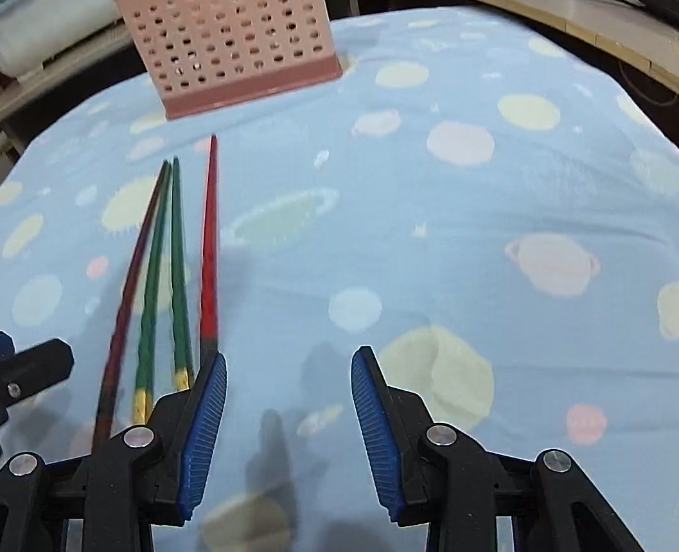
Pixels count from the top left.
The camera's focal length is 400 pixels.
I'd like to know which is nearer the camera: the point at <164, 420> or the point at <537, 307>. Answer: the point at <164, 420>
Camera distance of the point at <88, 360>? Roughly is fine. Answer: around 19 centimetres
Depth reading at the point at <534, 135>? Roughly is fine. Answer: around 25 centimetres
Depth estimate for the point at <579, 342>, please. Roughly is fine. Answer: around 16 centimetres
How far is the point at <571, 448> from where the picture was taken? Roughly is fine. Answer: around 13 centimetres
Using depth, how far is the point at <534, 135> from the point at <454, 297>? Roughly is fine. Answer: around 15 centimetres
From the camera, how far is the point at <454, 297>? Roughly is fine. Answer: around 18 centimetres
